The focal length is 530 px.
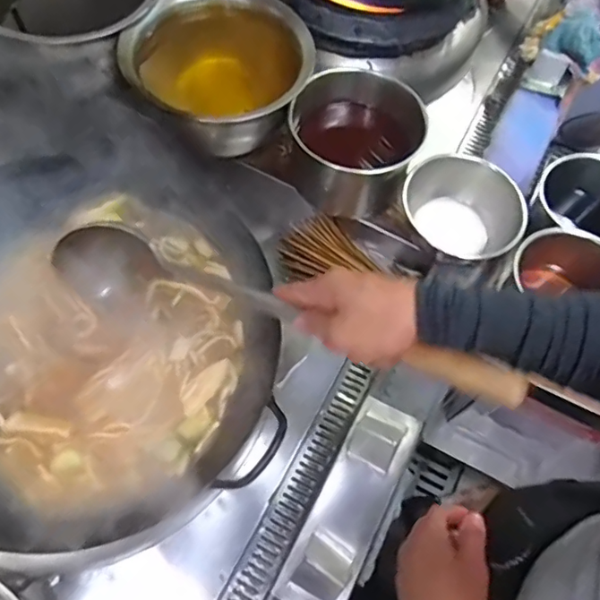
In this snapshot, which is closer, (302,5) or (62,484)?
(62,484)

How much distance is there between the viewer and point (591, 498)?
566mm

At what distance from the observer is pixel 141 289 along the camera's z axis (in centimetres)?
66.4

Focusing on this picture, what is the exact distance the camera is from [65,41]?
30.22 inches

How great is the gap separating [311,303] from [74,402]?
301 mm

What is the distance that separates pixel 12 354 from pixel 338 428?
421mm

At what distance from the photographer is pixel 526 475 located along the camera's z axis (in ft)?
3.917

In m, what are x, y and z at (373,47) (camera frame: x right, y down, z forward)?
(0.125, -0.427, 0.889)

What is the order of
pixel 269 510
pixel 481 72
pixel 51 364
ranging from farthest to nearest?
pixel 481 72
pixel 269 510
pixel 51 364

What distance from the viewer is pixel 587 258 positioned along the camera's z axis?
75.8 cm

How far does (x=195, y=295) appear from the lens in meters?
0.659

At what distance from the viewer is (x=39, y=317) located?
639 millimetres

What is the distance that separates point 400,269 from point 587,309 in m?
0.440

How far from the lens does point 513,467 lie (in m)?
1.200

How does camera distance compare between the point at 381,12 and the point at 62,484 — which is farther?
the point at 381,12

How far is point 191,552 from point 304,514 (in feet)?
0.485

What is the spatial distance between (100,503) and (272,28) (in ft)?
2.169

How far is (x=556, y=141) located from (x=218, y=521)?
1689 millimetres

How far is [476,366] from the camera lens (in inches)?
16.05

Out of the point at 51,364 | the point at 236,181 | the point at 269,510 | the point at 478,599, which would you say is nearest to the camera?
the point at 478,599

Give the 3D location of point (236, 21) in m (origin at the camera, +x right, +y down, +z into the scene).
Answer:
(-0.092, -0.405, 0.763)

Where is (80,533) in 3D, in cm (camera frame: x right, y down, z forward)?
(-20.8, 22.1, 49.7)

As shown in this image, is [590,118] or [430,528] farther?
[590,118]
